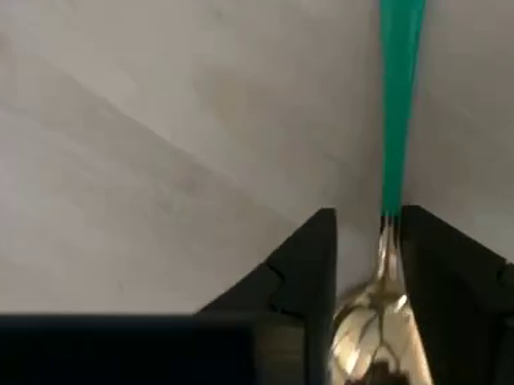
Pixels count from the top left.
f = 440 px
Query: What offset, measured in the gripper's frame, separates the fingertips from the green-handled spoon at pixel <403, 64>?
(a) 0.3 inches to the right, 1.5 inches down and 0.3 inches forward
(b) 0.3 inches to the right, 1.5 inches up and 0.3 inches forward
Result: b
